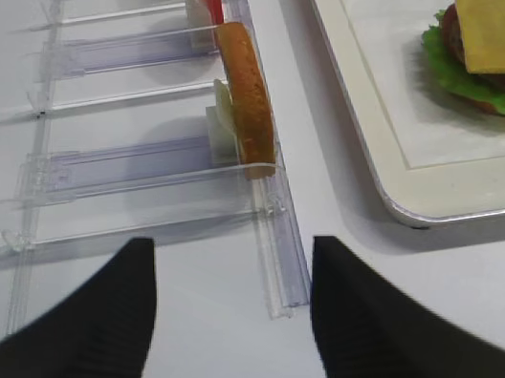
Is the gripper pointing at the tray at pixel column 443, row 193 tightly enough, meaning within 2 inches? Yes or no?
Answer: no
Find the distance between the tray at pixel column 443, row 193 and the camera.
Answer: 12.2 inches or so.
From the tips of the fingers, how far is it to the orange-yellow cheese slice?
Answer: roughly 12.3 inches
